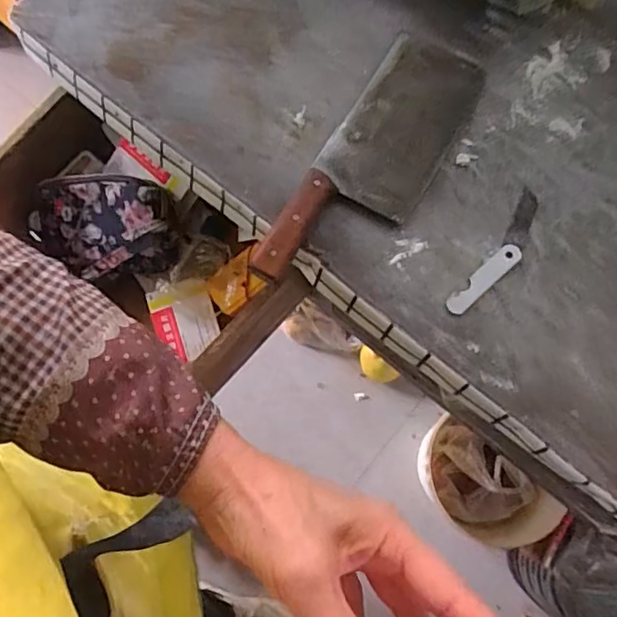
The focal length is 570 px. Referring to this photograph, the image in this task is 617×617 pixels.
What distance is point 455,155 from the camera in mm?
554

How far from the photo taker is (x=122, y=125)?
1.959 ft

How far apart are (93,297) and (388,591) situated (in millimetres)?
227

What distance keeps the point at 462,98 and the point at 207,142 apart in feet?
0.850

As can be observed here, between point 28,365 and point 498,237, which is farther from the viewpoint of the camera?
point 498,237

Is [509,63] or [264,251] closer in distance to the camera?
[264,251]

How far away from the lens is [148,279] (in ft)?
2.403

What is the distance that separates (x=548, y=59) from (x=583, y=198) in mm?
156

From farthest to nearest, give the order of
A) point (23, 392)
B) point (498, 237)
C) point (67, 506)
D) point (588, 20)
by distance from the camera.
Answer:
1. point (588, 20)
2. point (498, 237)
3. point (67, 506)
4. point (23, 392)

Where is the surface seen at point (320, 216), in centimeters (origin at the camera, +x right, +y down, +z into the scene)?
(1.1, -8.6, 53.2)

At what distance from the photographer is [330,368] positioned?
1.313 meters

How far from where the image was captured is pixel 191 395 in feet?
0.979

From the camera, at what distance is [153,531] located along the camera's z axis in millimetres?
422

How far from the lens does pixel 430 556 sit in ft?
0.873

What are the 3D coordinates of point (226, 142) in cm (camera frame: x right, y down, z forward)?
(-8.1, -16.3, 56.3)

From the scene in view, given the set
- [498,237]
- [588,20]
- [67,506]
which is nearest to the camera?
[67,506]

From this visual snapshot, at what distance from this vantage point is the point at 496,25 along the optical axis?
0.585 m

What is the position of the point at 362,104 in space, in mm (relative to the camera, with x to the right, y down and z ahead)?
(54, -202, 568)

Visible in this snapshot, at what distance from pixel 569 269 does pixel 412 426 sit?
2.697ft

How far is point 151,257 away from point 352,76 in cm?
31.1

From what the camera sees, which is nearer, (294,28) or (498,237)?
(498,237)

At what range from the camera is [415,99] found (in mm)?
576

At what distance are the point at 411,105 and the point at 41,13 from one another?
1.316 feet
